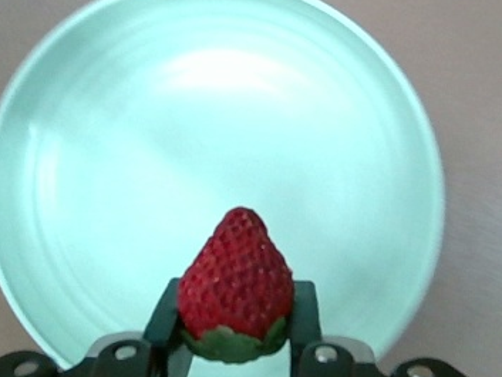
toward the small red green-topped strawberry near 236,289, the camera-relative depth direction for the plate near 192,97: closer
Looking at the image, the plate near 192,97 is positioned relative to the small red green-topped strawberry near 236,289 in this vertical direction: up.
